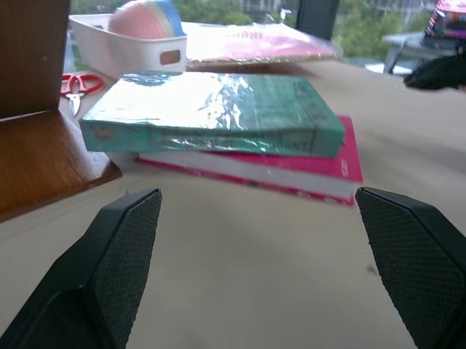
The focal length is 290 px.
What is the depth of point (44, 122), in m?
0.34
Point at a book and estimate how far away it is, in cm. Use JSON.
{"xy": [218, 109], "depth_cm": 27.9}
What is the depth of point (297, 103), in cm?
29.9
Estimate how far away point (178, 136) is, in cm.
25.3
